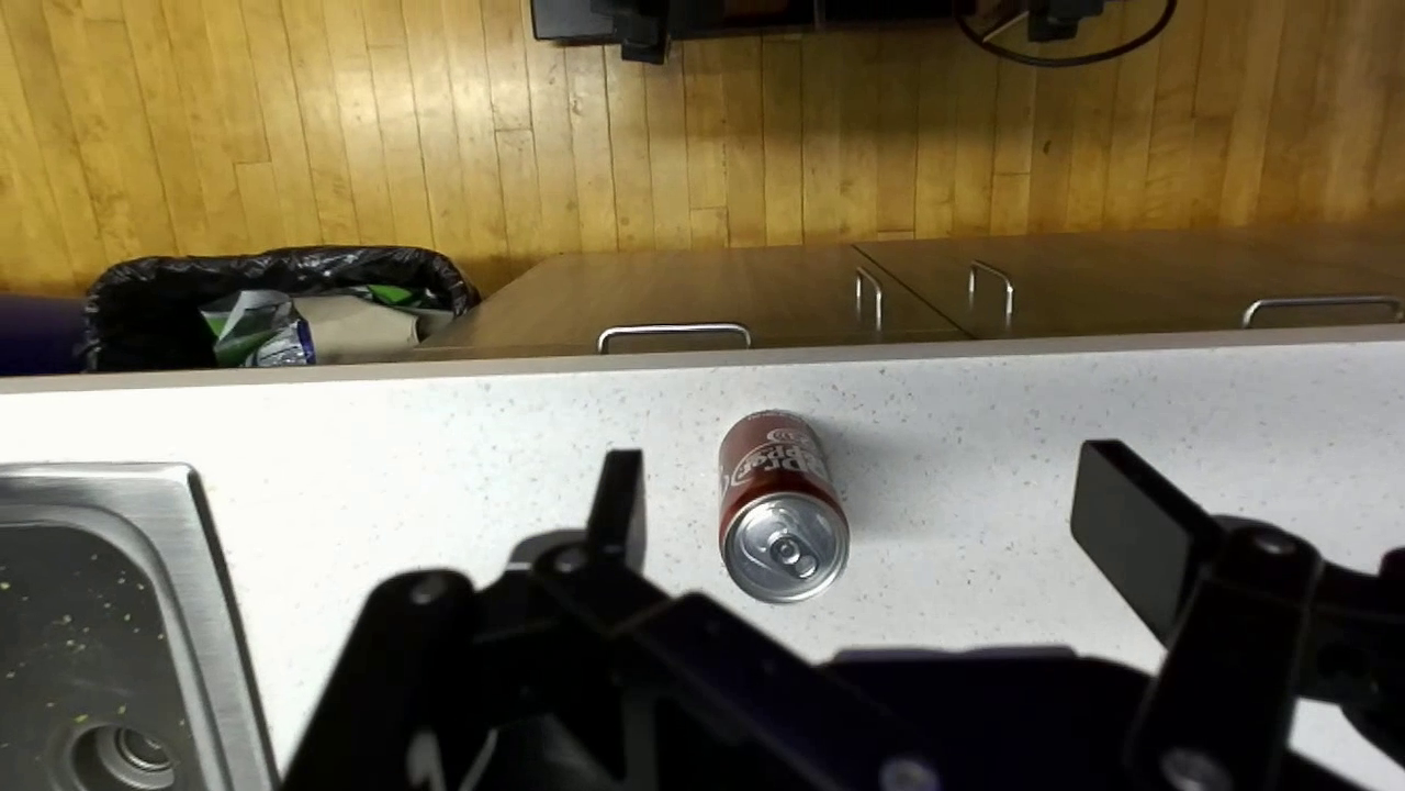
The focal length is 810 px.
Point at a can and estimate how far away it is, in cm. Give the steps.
Location: (783, 536)
Opposite edges: (720, 507), (841, 507)
Size in the image = 841 − 720 = 121 px
True size ≈ 5.1 cm
Depth = focal length × true size / size in the image = 810 × 5.1 / 121 = 34.1 cm
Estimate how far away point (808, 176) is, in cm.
120.4
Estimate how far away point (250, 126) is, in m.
1.190
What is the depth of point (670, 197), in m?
1.212
